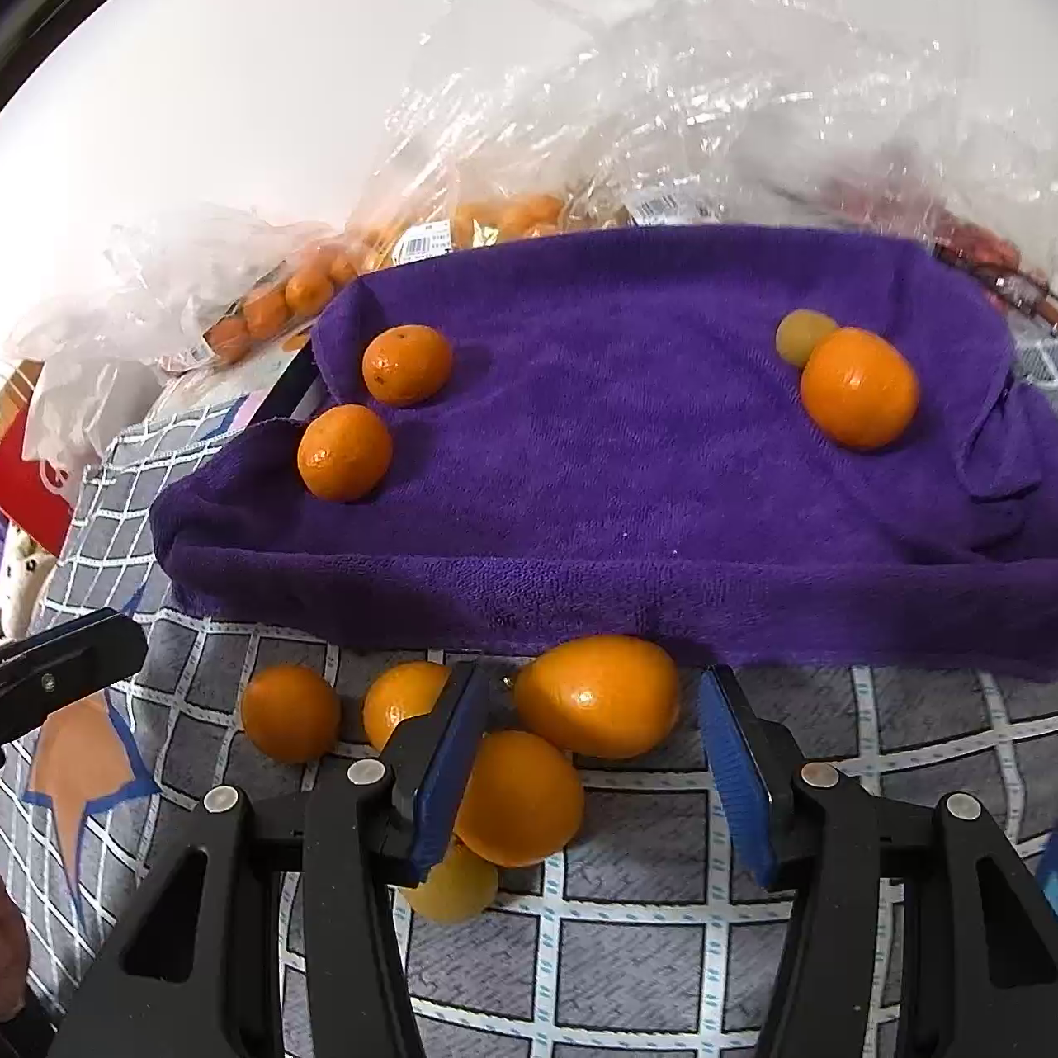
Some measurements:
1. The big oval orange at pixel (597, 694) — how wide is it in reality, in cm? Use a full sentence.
To grasp the big oval orange at pixel (597, 694), the gripper must open about 4.1 cm.
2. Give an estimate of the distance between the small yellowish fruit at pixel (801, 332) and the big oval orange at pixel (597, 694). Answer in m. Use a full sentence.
The vector from the small yellowish fruit at pixel (801, 332) to the big oval orange at pixel (597, 694) has a length of 0.158 m.
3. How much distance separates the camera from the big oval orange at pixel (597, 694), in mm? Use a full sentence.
The big oval orange at pixel (597, 694) lies at roughly 112 mm from the camera.
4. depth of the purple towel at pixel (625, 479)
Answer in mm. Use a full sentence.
The purple towel at pixel (625, 479) is at a depth of 175 mm.
